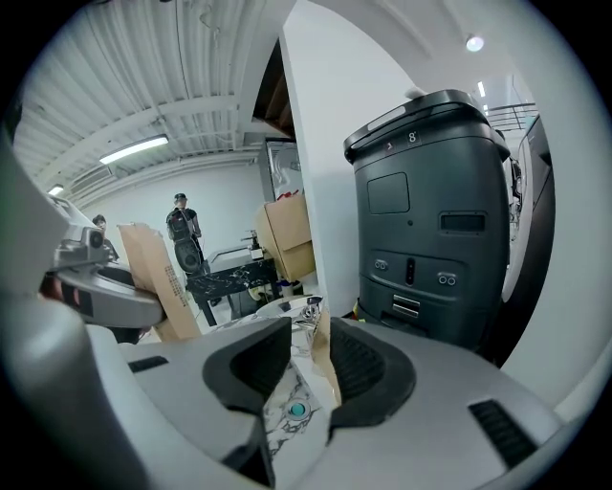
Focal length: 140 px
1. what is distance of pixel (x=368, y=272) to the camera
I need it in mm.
577 millimetres.
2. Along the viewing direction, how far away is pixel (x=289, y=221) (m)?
Approximately 0.757 metres.
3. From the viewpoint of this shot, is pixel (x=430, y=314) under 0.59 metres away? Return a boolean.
true
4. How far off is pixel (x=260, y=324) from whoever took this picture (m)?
Estimated at 0.088 metres.
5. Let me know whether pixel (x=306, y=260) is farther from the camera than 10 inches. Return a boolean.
true
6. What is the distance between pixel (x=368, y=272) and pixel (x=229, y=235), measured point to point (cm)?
Straight line: 313.8 centimetres.
